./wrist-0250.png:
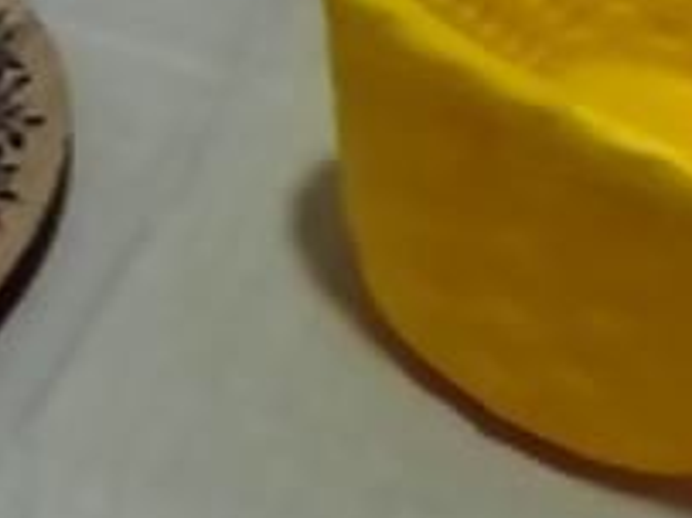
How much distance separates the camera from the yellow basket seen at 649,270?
27.9 cm or so.

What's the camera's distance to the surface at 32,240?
It's about 37.0 cm away.

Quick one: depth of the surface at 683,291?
About 27.9 cm.

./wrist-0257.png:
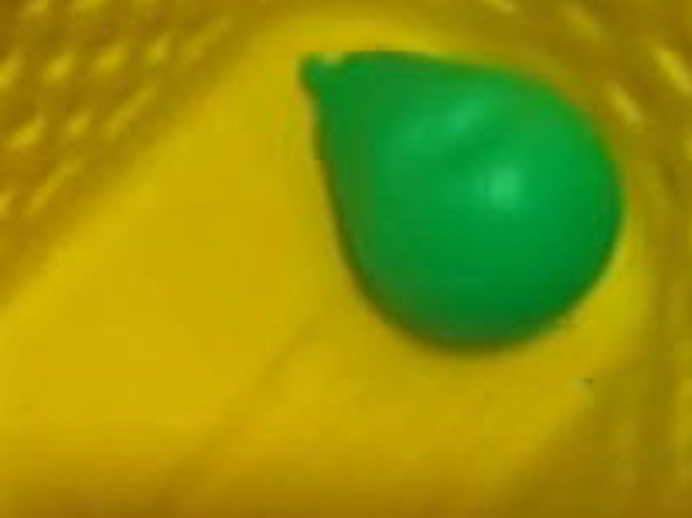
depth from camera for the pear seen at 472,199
27.7 cm from the camera.

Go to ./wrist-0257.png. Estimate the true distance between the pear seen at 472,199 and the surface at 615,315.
~6.9 cm

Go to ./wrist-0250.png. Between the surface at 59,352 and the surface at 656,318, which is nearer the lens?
The surface at 656,318 is closer to the camera.

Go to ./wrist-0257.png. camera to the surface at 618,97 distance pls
Estimated at 32.2 cm.

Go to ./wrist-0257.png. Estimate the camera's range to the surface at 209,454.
30.2 cm, roughly.

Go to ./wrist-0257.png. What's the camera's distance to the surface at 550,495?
Roughly 30.4 cm.

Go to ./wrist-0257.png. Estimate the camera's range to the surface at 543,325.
That's 29.7 cm.

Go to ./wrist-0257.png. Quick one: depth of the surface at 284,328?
Estimated at 31.5 cm.

